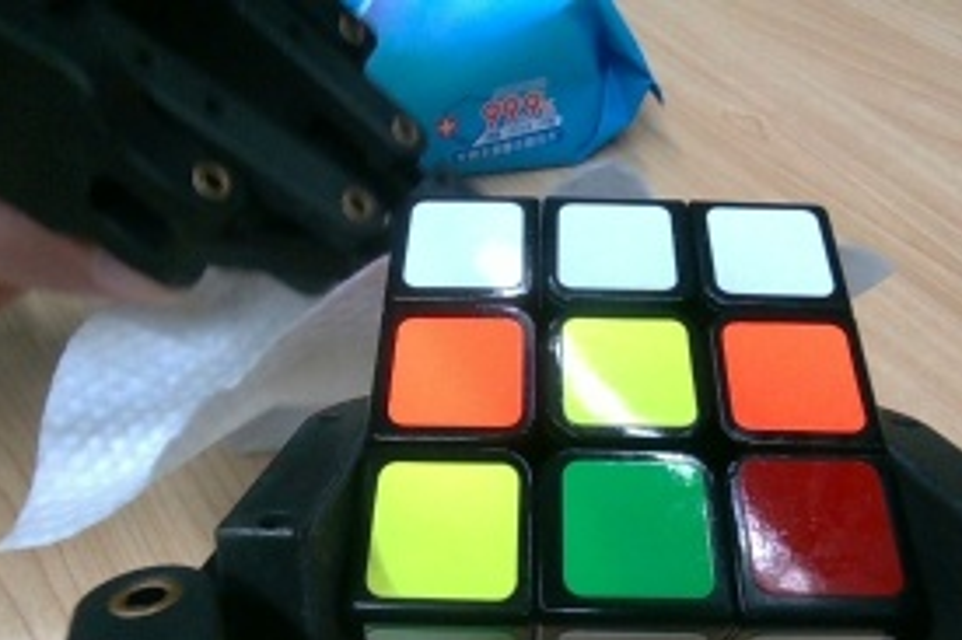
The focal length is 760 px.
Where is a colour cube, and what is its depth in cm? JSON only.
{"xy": [631, 568], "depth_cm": 6.8}
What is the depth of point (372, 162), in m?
0.13
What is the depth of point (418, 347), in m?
0.08
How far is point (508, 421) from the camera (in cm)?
7.3
